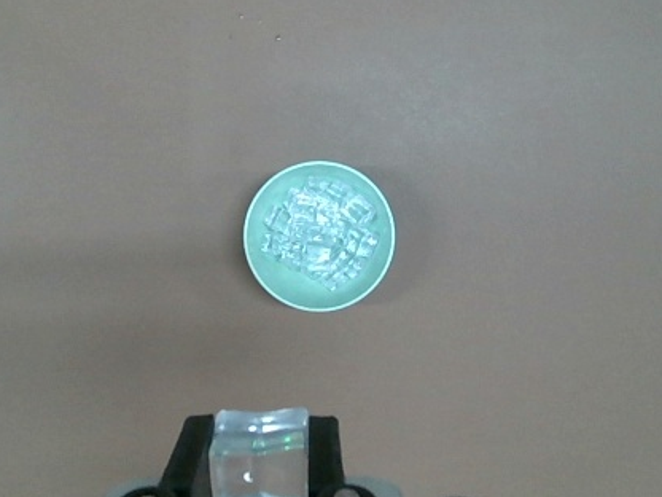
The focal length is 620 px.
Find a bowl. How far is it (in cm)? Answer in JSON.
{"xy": [288, 285], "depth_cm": 57.5}
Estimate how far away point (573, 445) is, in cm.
61.3
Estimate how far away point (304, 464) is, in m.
0.143
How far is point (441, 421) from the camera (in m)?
0.614
